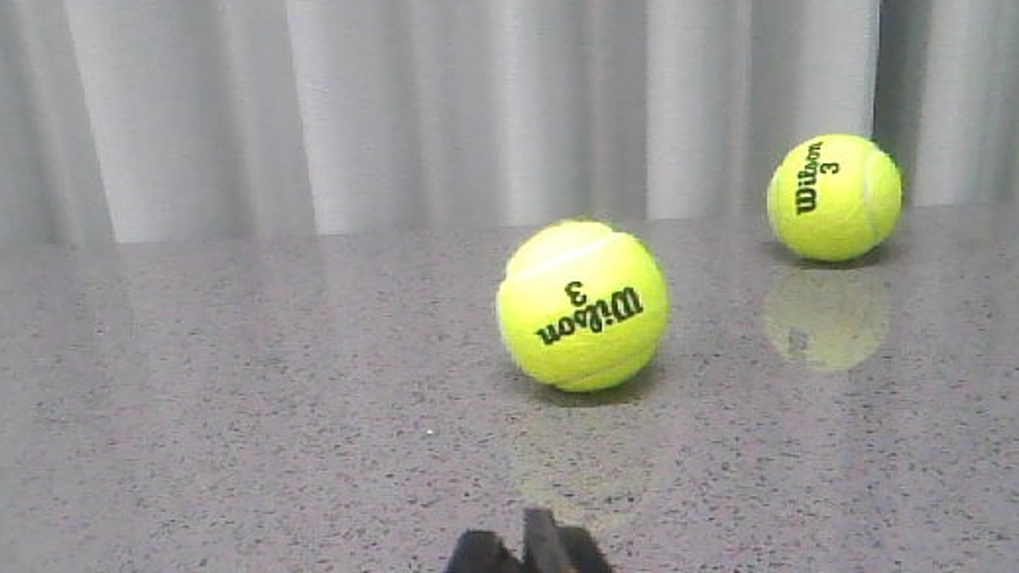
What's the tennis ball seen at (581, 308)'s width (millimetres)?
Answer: 67 mm
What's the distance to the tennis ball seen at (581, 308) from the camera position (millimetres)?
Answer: 358 mm
